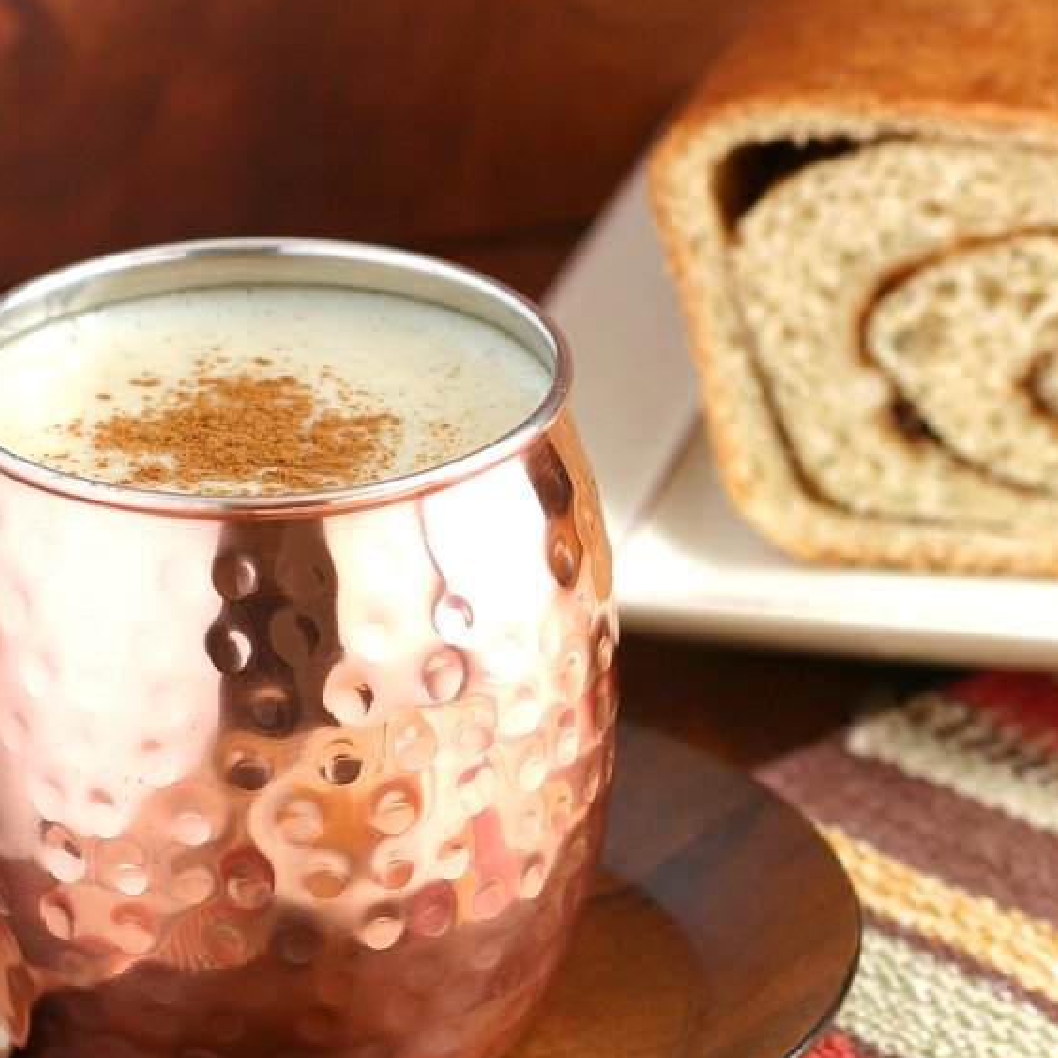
Tell me the distance from the viewpoint to the spot at (120, 635).
Answer: 473 mm
How far back from the lens is the creamy white drink at (251, 390)?
Answer: 511 mm
Estimate the distance that separates the mug rim at (255, 268) and the creamy white drink at (251, 390).
Answer: 27 mm
what is distance of the mug rim at (255, 268) to the camera
Answer: 532 mm
camera to the cinnamon sprinkled on foam at (245, 434) distance pls
Answer: 498 mm
Estimate how far from the lens the spot at (525, 494) is.
Answer: 486 mm
